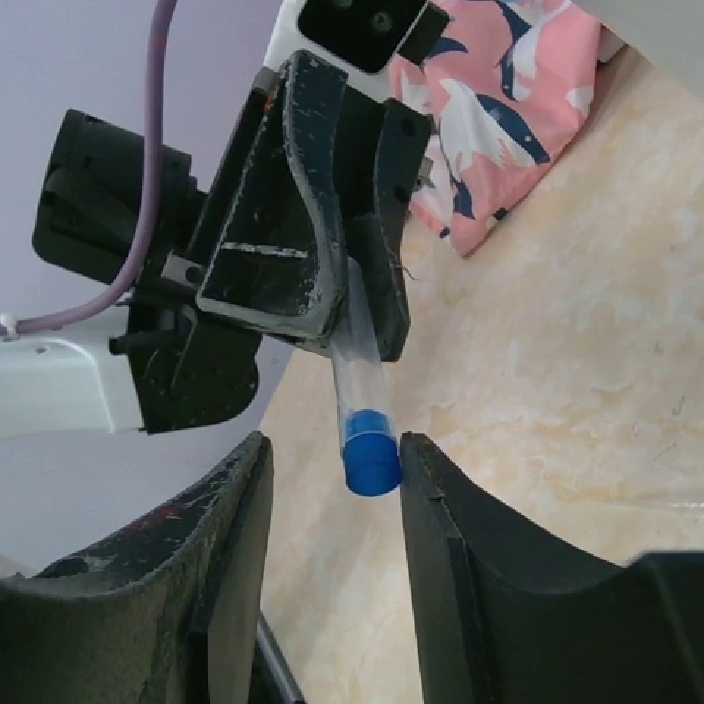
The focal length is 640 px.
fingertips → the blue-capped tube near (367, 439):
0.012 metres
